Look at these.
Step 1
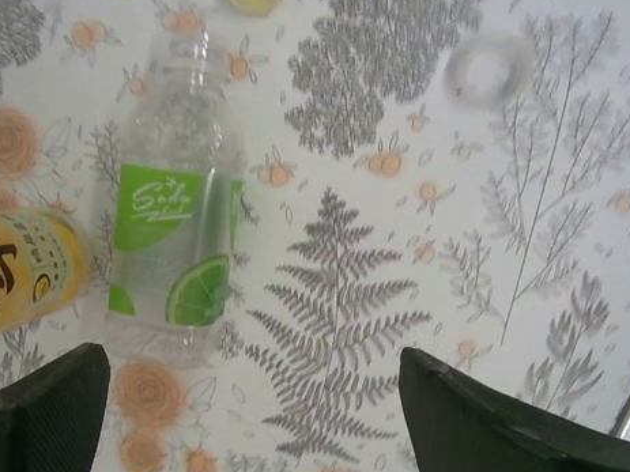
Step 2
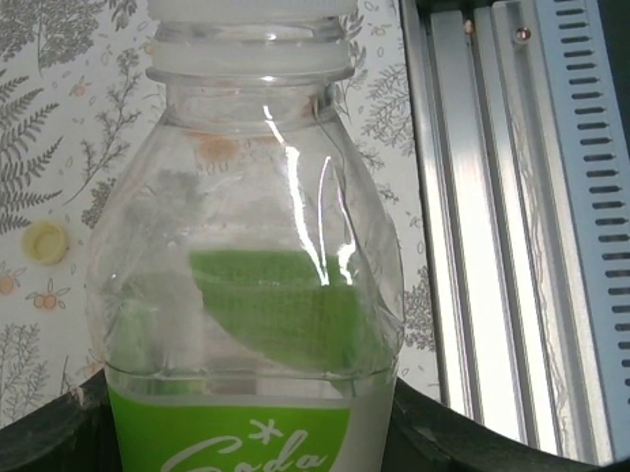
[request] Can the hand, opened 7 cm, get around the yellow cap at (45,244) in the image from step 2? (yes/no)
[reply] yes
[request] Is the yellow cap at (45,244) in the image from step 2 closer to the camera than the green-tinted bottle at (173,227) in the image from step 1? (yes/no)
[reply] no
